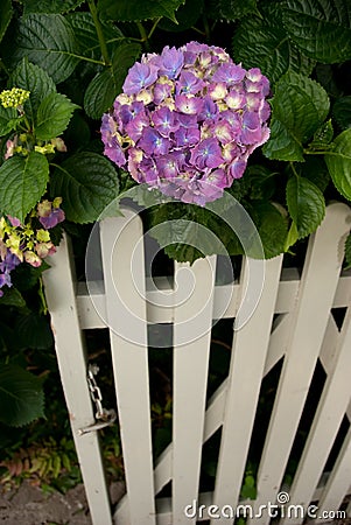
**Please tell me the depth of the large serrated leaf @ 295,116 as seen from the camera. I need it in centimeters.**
Looks like 111.2 cm.

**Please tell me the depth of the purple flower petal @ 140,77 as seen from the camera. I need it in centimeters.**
Looks like 104.2 cm.

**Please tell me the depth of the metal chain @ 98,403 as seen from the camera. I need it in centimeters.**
Looks like 149.9 cm.

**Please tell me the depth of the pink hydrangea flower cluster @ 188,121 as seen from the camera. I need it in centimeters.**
Looks like 102.6 cm.

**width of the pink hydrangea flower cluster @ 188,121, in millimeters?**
About 189 mm, judging by the image.

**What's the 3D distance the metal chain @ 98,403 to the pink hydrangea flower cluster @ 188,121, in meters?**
That's roughly 0.611 m.

